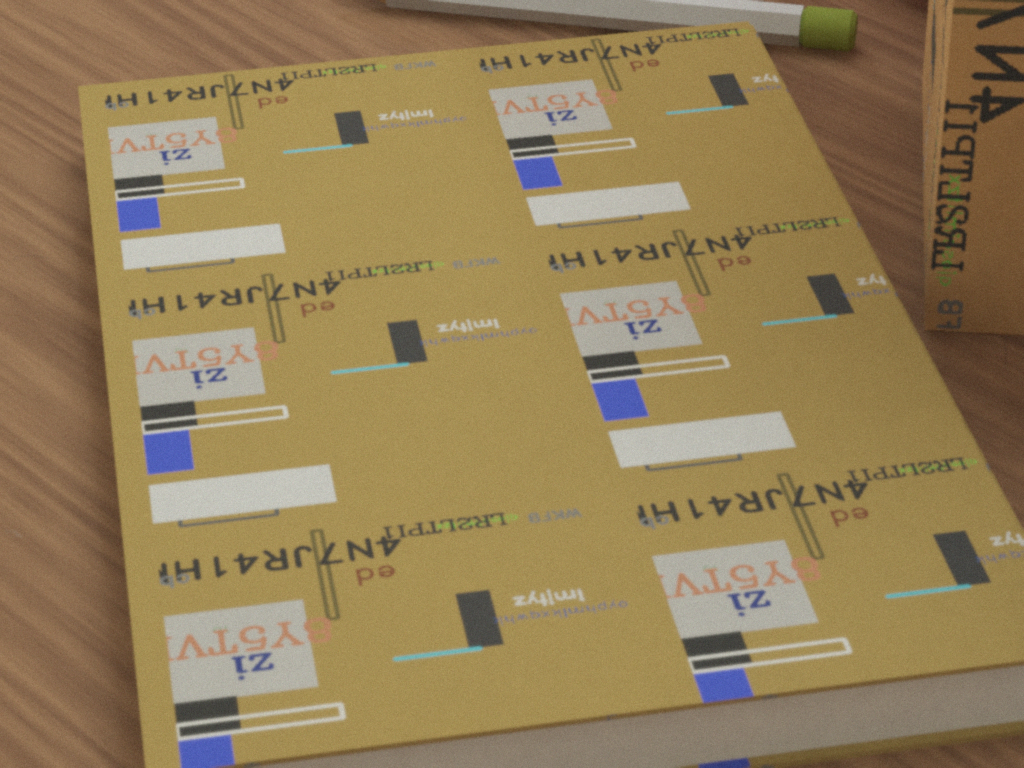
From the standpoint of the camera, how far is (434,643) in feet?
1.344

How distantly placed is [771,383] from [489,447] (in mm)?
51

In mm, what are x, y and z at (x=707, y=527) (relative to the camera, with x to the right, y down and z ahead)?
(31, 23, 432)

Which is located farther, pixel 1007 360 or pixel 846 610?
pixel 1007 360

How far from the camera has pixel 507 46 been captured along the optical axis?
563 millimetres

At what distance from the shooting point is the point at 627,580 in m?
0.421

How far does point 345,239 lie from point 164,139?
5.3cm

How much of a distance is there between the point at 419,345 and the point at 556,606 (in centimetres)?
7.4

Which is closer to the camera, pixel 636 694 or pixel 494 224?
pixel 636 694

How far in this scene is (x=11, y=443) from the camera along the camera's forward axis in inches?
18.82

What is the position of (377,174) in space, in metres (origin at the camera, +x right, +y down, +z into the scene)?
(-0.026, -0.040, 0.522)

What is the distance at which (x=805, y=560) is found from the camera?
0.424m

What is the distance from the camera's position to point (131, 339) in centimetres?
47.7

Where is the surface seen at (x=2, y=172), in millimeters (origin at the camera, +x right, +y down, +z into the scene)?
(-103, -43, 554)

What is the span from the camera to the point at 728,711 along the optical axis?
0.403m

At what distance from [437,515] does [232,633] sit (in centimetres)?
4.1

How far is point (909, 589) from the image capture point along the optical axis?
418mm

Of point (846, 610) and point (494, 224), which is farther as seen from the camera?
point (494, 224)

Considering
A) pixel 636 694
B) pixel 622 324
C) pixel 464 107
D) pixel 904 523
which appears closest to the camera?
pixel 636 694

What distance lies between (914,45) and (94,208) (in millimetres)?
188

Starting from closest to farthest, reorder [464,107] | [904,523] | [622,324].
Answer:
[904,523], [622,324], [464,107]

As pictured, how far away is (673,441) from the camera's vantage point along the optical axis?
450mm

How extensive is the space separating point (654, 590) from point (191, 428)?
0.087 m
